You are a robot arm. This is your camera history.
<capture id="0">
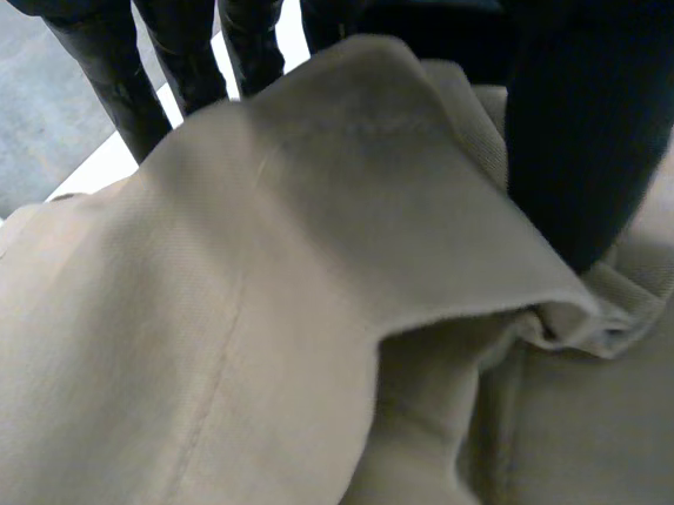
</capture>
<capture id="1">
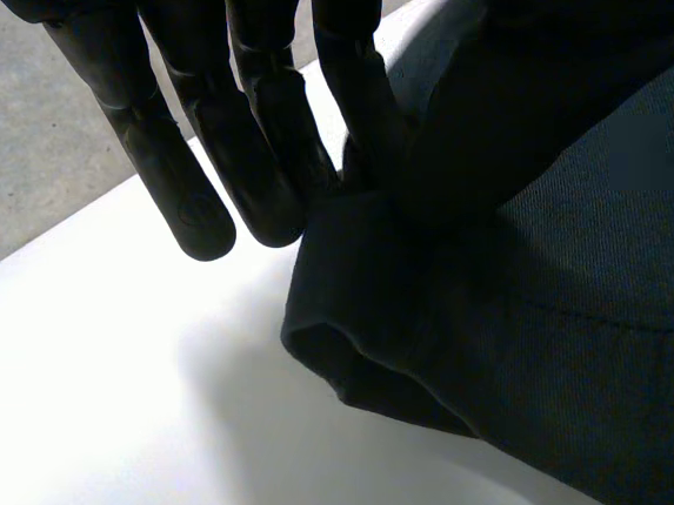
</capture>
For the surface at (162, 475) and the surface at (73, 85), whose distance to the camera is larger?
surface at (73, 85)
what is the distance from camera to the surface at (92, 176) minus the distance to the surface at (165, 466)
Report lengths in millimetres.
310
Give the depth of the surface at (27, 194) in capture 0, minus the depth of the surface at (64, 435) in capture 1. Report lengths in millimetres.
327
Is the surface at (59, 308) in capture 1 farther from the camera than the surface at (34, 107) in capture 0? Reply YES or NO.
NO
